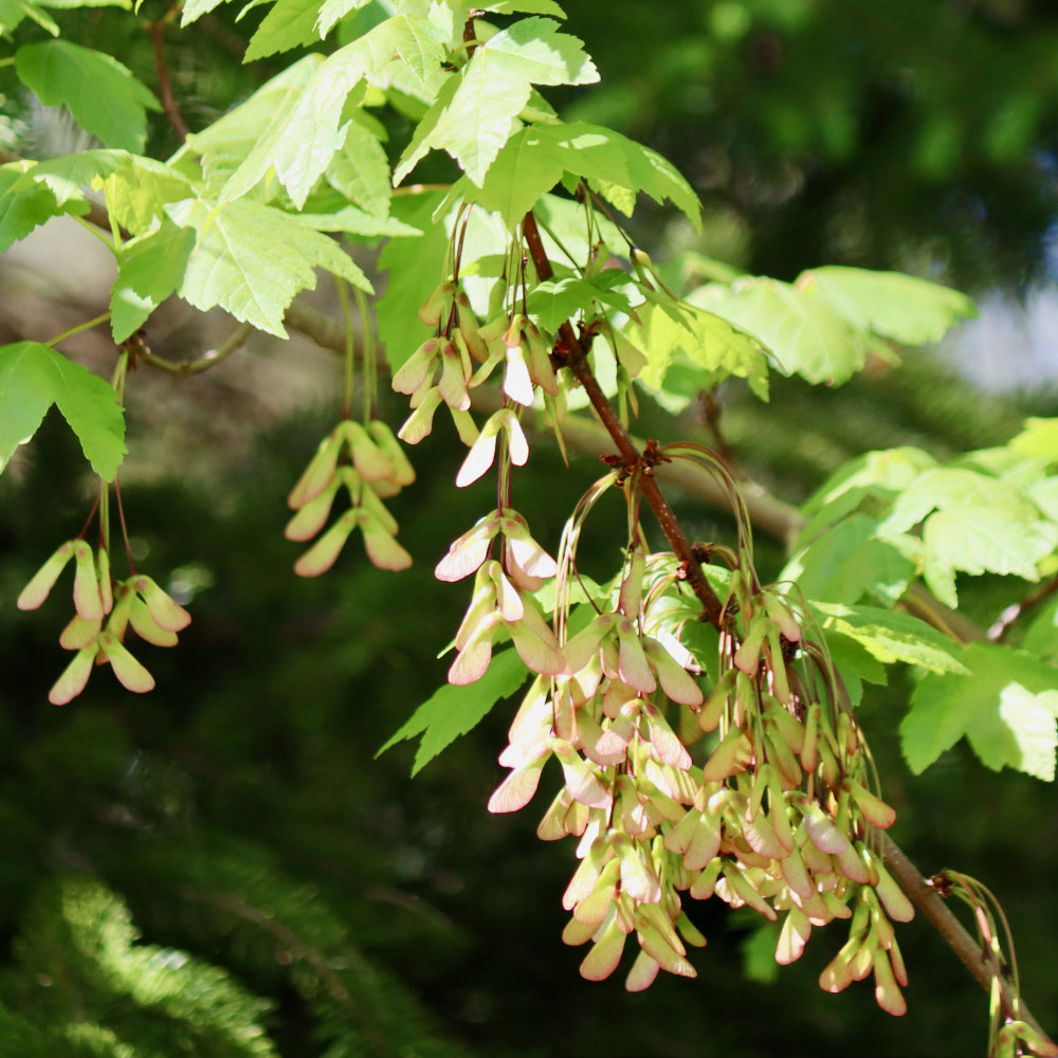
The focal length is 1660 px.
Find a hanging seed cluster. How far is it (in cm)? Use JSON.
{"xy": [626, 699], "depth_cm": 34.0}
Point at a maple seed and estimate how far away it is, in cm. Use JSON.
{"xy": [46, 577], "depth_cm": 40.4}
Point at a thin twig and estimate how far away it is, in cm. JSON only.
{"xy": [626, 440], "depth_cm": 36.1}
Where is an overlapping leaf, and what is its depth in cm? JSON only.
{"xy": [580, 160], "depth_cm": 35.6}
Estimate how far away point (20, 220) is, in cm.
39.1
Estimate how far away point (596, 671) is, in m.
0.340
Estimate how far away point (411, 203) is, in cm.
47.9
